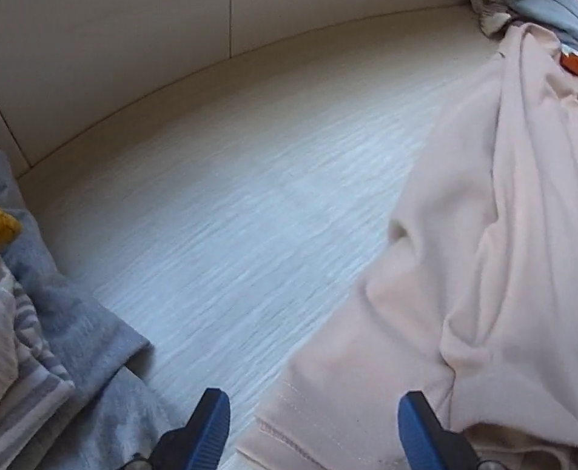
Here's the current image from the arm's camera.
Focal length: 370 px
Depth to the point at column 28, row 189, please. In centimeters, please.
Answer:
I'd estimate 23.2 centimeters.
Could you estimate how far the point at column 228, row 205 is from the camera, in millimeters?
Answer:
It's 220 millimeters away.
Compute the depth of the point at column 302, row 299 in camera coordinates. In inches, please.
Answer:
I'd estimate 7.4 inches.
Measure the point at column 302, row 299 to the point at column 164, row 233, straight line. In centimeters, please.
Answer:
Roughly 9.0 centimeters in a straight line.
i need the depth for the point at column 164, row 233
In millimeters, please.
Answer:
Roughly 211 millimeters from the viewpoint.
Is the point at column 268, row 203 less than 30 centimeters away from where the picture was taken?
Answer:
yes
